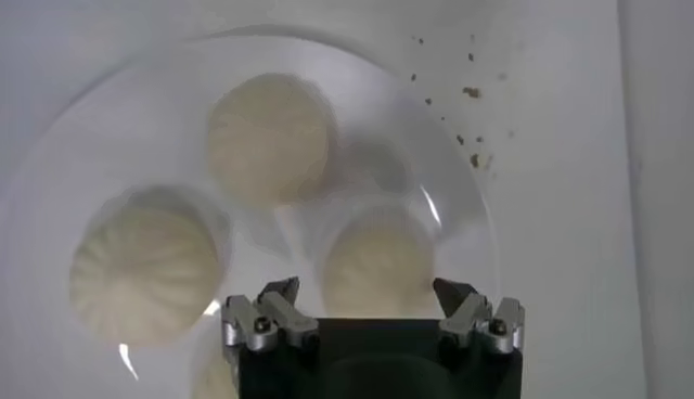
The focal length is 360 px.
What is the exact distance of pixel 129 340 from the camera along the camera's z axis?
217 millimetres

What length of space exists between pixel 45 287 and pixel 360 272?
194 millimetres

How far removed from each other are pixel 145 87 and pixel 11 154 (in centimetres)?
9.8

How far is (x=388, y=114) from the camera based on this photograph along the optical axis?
25.9cm

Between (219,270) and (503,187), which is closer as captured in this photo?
(219,270)

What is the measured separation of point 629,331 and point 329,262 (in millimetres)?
277

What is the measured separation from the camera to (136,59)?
0.797 feet

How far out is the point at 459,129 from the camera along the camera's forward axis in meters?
0.289

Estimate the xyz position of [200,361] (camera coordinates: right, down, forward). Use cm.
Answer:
(-10.0, 10.7, 23.4)

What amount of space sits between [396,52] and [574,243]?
22.1cm

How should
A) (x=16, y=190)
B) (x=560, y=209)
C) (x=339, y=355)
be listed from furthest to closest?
(x=560, y=209) > (x=16, y=190) > (x=339, y=355)

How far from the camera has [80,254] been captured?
8.29 inches

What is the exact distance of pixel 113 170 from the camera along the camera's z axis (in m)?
0.222

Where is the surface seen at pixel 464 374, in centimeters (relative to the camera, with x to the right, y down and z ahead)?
(4.3, 6.5, 13.2)

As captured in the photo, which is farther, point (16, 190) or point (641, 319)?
point (641, 319)

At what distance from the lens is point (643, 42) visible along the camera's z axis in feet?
1.036

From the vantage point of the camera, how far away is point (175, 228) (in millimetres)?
230

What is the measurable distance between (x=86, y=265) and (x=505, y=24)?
1.175 ft

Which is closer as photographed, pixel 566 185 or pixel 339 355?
pixel 339 355

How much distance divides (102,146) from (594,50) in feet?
1.312

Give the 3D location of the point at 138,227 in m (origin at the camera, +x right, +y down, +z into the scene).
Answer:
(-0.135, 0.017, 0.224)

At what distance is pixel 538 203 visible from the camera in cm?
30.0

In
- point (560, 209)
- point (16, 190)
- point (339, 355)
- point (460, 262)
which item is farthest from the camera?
point (560, 209)
